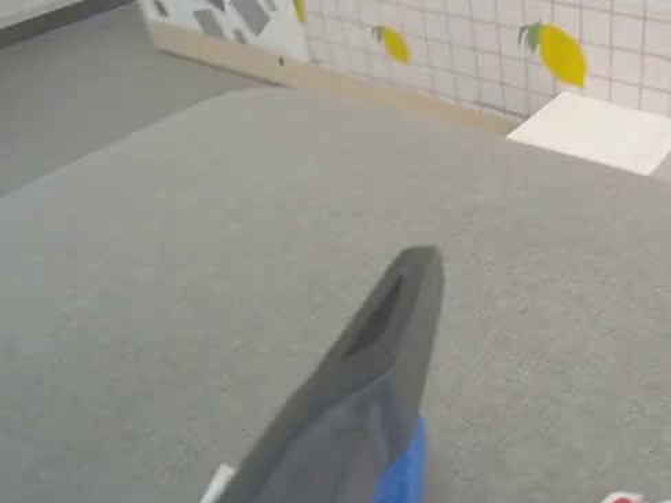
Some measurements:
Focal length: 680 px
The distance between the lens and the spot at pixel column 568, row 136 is 84.2 centimetres.
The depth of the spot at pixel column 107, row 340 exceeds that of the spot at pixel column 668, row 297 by 8.1 centimetres.
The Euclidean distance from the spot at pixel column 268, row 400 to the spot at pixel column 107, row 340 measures 10.8 centimetres.
